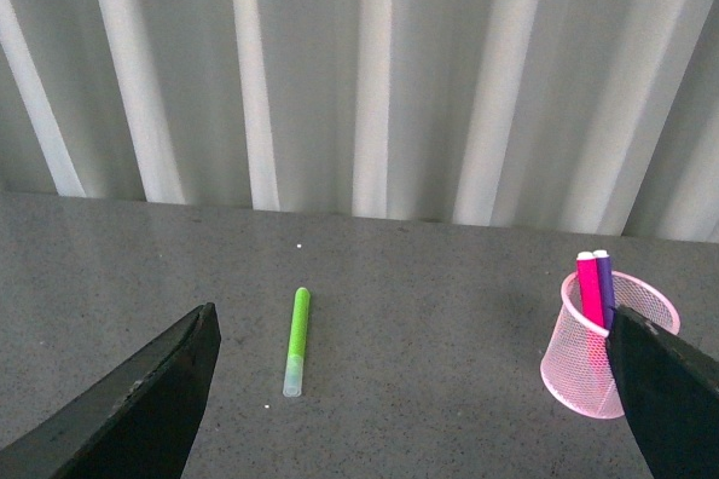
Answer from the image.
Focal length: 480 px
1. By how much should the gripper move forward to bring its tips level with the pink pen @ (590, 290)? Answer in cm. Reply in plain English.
Moving straight along its axis, the tool tip reaches the level of the pink pen @ (590, 290) after 22.6 cm.
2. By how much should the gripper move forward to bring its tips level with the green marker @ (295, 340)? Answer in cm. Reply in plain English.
Moving straight along its axis, the tool tip reaches the level of the green marker @ (295, 340) after 26.5 cm.
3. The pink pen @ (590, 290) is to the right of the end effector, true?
Yes
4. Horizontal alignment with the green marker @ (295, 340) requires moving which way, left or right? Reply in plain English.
In this image, the green marker @ (295, 340) sits on the gripper's left.
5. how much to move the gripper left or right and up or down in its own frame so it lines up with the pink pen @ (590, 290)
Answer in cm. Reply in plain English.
In the gripper frame, pointing the fingers straight at the pink pen @ (590, 290) calls for a shift of 17.1 cm to the right and 16.7 cm down.
